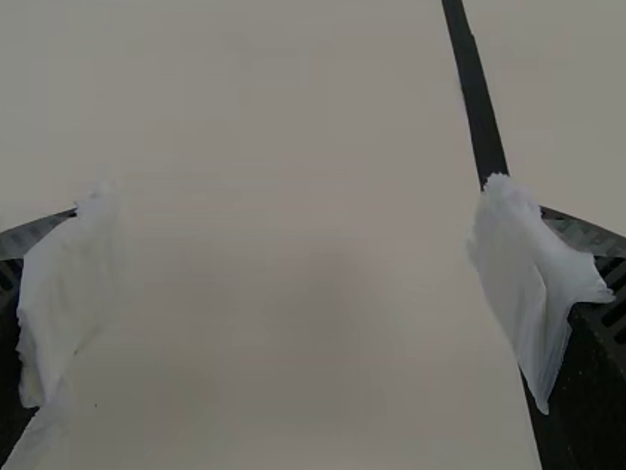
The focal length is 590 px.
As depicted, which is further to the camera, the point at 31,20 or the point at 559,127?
the point at 31,20

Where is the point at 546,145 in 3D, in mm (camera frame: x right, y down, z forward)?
(163, -63, 400)

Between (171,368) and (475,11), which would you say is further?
(475,11)

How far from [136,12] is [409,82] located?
0.24m

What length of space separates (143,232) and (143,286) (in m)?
0.04

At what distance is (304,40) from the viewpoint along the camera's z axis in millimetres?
474

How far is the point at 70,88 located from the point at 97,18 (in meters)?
0.09

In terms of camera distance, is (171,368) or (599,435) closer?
(599,435)

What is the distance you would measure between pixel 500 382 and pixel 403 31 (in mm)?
308

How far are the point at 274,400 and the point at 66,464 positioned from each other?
99mm

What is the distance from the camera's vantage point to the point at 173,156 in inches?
15.59

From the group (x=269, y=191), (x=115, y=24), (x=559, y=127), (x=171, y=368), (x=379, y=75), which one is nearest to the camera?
(x=171, y=368)

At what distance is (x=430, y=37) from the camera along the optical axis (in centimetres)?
47.7

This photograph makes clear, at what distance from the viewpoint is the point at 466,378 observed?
297 millimetres

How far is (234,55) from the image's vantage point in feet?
1.51

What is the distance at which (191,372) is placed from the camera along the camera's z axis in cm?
30.2

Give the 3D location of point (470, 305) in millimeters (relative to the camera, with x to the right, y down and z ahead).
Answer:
(88, 39, 323)

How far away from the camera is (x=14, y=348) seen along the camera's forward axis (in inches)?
3.45

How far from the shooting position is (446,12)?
0.50 meters

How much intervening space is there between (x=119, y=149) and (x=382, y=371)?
23.3 cm

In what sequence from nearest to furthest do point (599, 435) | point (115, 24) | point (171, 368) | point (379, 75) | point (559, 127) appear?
point (599, 435) → point (171, 368) → point (559, 127) → point (379, 75) → point (115, 24)

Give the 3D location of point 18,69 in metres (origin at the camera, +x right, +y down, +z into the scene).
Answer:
(-0.227, -0.128, 0.453)

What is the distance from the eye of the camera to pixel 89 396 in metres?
0.29
